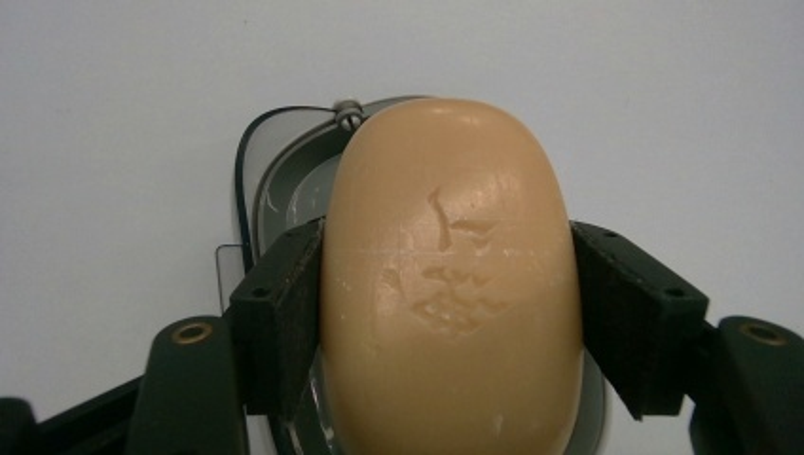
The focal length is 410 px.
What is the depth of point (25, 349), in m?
0.138
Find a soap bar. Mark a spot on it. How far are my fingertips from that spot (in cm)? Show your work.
Where the fingertips would meet: at (437, 255), depth ≈ 11.4 cm
Soap bar: at (454, 345), depth ≈ 7.5 cm
Forward = object depth − fingertip depth = 7.5 − 11.4 = -3.9 cm
Right of the fingertips ≈ 0.0 cm
Down from the fingertips ≈ 1.4 cm
Straight-line distance = √(forward² + right² + down²) = √((-3.9)² + 0.0² + 1.4²) = 4.1 cm
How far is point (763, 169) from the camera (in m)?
0.209
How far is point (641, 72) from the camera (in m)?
0.234
